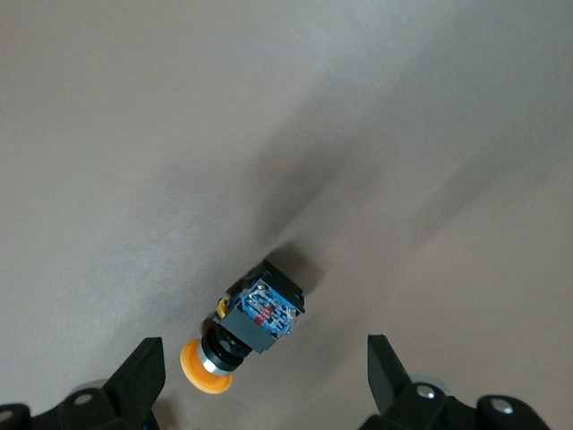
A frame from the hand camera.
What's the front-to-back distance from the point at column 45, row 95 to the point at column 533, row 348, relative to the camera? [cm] approximately 3.1 cm
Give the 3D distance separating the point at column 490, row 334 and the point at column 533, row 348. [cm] approximately 3.1 cm
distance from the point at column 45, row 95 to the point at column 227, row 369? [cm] approximately 19.3 cm
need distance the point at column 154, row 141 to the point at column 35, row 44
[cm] approximately 8.0 cm
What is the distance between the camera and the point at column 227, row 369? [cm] approximately 21.1 cm
